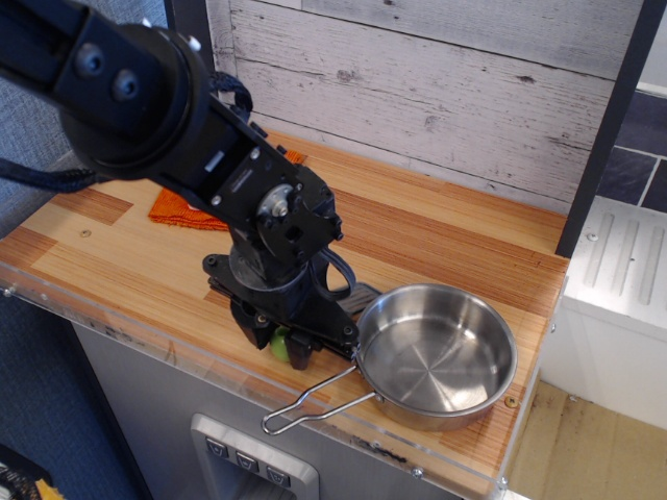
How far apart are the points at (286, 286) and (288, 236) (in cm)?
4.4
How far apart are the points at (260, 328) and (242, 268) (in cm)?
9.0
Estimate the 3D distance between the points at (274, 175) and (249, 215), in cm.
1.9
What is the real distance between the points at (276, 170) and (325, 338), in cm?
13.2
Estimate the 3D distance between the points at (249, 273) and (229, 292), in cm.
7.1
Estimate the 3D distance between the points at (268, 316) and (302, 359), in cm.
4.2
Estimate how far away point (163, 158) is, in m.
0.183
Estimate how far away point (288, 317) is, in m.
0.345
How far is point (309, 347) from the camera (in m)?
0.357
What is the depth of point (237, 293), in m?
0.359
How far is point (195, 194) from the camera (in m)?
0.227
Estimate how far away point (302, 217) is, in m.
0.271
